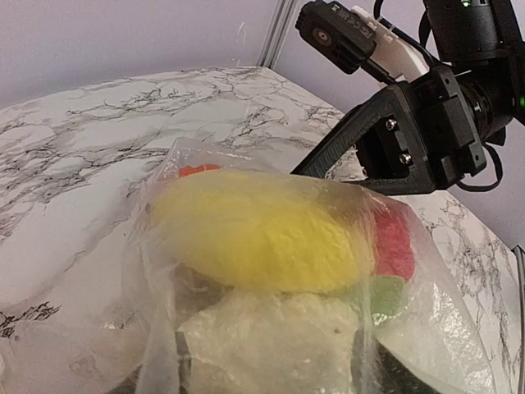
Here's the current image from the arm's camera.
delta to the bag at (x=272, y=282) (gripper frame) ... 0.0in to the right, 0.1in up, 1.4in forward
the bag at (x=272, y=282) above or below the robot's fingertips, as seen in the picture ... above
